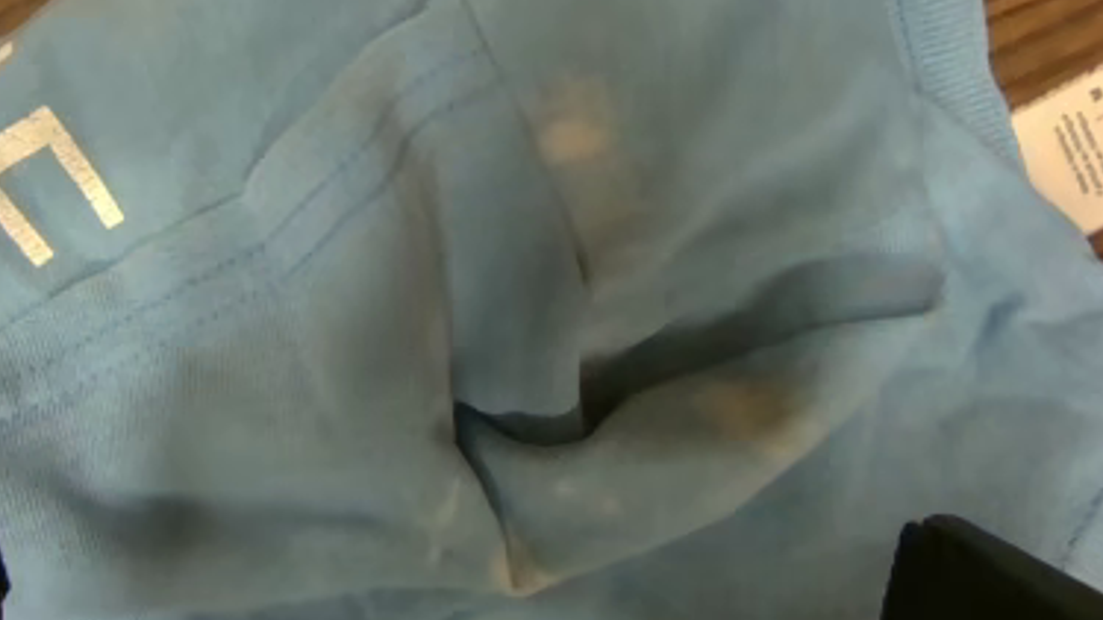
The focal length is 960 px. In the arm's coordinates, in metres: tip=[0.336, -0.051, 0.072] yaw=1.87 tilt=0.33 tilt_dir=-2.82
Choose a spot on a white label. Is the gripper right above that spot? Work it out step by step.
White label: at (1098, 151)
Where the gripper would land: (448, 389)
Error right in the picture ~ 0.117 m
Error up in the picture ~ 0.039 m
Picture right, in the arm's axes = (cos(yaw), sin(yaw)) = (cos(1.87), sin(1.87)) = (-0.295, 0.956)
Picture up, in the arm's axes = (-sin(yaw), cos(yaw)) = (-0.956, -0.295)
Move = error right * picture right + error up * picture up = 0.117 * (-0.295, 0.956) + 0.039 * (-0.956, -0.295) = (-0.072, 0.100) m
New position = tip + move = (0.336, -0.051) + (-0.072, 0.100) = (0.264, 0.049) m
Length of the move = sqrt((-0.072)**2 + 0.100**2) = 0.123 m
Lined up (within 0.02 m)? 0.123 >= 0.02, so no
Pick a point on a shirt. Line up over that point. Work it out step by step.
Shirt: at (513, 310)
Where the gripper would land: (448, 389)
Error right in the picture ~ 0.011 m
Error up in the picture ~ 0.012 m
Picture right, in the arm's axes = (cos(yaw), sin(yaw)) = (cos(1.87), sin(1.87)) = (-0.295, 0.956)
Picture up, in the arm's axes = (-sin(yaw), cos(yaw)) = (-0.956, -0.295)
Move = error right * picture right + error up * picture up = 0.011 * (-0.295, 0.956) + 0.012 * (-0.956, -0.295) = (-0.015, 0.007) m
New position = tip + move = (0.336, -0.051) + (-0.015, 0.007) = (0.321, -0.044) m
Length of the move = sqrt((-0.015)**2 + 0.007**2) = 0.017 m
Lined up before the move (within 0.02 m)? 0.017 < 0.02, so yes
